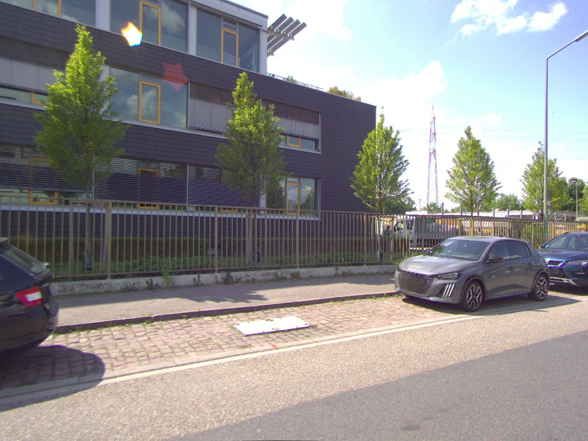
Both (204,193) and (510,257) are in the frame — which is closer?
(510,257)

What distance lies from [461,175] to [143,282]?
1353 cm

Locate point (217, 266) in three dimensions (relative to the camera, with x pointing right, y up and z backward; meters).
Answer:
(-2.04, -1.18, -9.49)

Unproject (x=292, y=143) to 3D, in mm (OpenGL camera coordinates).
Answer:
(-94, 4237, -20892)

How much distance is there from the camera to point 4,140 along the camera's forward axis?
525 inches

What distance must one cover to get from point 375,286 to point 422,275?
1580 mm

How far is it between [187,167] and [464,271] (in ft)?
44.8

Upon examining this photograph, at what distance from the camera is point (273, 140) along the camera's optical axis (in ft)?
37.1

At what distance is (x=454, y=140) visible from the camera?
16.2 meters

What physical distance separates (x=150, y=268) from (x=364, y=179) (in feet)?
27.4

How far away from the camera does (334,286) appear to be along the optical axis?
8493 millimetres

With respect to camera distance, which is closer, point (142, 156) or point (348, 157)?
point (142, 156)

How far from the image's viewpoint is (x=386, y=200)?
14.1m

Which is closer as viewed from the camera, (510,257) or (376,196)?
(510,257)

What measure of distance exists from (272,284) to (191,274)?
6.54 ft

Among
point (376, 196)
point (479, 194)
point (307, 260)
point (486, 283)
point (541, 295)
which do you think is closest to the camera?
point (486, 283)

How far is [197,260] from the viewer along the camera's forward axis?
9.22 meters

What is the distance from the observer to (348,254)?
461 inches

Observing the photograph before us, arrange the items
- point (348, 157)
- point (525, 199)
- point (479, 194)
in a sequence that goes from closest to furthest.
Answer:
point (479, 194)
point (525, 199)
point (348, 157)

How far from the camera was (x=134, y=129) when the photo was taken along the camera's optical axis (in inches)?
617

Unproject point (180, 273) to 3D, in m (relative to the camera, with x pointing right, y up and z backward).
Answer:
(-2.71, -1.21, -8.55)

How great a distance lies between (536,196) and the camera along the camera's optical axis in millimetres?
18605

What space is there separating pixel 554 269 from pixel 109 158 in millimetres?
12028
